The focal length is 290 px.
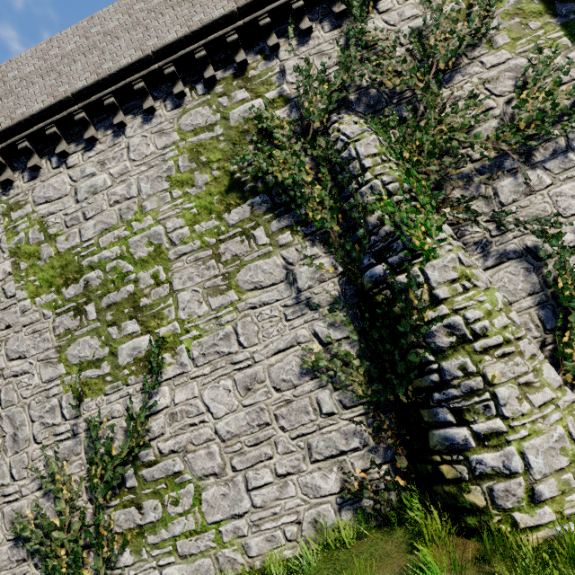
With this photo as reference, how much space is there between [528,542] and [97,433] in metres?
8.69

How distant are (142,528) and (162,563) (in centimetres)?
84

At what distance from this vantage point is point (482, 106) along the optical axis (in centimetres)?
663

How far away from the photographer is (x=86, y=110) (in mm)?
8594

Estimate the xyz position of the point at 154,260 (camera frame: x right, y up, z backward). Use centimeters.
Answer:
(-357, 71, -770)

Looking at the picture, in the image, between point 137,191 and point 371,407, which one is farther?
point 137,191

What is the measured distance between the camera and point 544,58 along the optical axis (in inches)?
258

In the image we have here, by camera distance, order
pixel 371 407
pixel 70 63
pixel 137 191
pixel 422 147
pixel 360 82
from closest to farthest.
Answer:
pixel 371 407 → pixel 422 147 → pixel 360 82 → pixel 137 191 → pixel 70 63

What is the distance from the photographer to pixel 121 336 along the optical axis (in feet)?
24.5

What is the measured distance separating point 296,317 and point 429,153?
16.8 feet

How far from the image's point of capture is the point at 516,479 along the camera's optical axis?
14.9 feet

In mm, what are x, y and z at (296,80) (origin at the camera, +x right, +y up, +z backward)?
(247, 5414, -7516)

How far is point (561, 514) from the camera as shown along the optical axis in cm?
431

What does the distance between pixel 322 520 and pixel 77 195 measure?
10563 mm

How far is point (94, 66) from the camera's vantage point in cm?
852

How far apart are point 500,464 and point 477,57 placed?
910 cm

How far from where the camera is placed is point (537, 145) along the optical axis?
20.7 ft

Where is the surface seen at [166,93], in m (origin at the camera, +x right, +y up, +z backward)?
(-3.60, 5.77, -8.56)

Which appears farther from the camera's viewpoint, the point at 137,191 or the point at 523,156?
the point at 137,191

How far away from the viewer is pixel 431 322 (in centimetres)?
526

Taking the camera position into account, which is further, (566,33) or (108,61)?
(108,61)

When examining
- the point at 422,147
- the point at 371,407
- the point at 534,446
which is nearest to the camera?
the point at 534,446

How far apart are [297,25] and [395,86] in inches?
142
